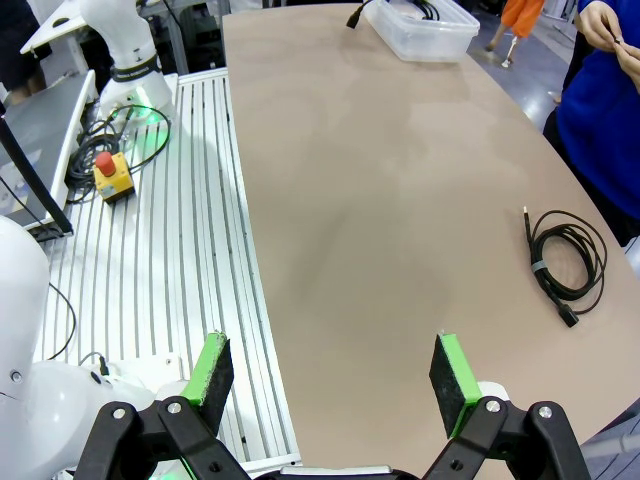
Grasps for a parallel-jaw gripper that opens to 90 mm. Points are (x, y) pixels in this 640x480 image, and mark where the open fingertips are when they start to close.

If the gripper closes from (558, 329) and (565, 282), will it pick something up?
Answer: Yes

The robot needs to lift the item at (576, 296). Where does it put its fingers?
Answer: [[534, 213], [552, 249]]

